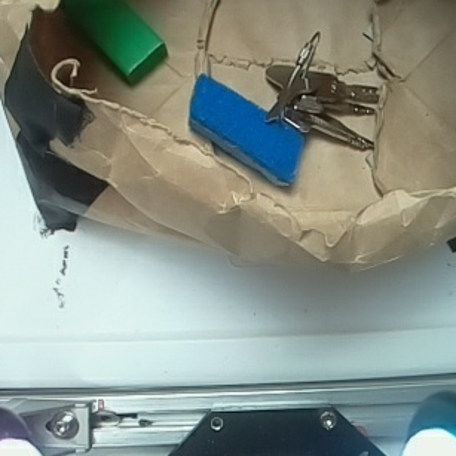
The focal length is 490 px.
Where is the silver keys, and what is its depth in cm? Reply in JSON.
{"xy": [318, 97], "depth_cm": 28.3}
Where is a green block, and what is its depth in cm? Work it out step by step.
Pixel: (112, 30)
Edges: (94, 43), (133, 9)
Span in the image = sqrt((133 - 94)^2 + (43 - 9)^2) = 52 px
Physical span ≈ 3.0 cm
Depth = focal length * physical span / span in the image = 490 * 3.0 / 52 = 28.3 cm
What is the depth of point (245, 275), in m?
0.283
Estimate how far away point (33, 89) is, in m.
0.165
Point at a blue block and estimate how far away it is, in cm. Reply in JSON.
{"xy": [245, 129], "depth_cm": 26.6}
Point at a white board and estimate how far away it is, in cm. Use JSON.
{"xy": [278, 312], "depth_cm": 28.1}
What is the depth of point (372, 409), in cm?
27.7
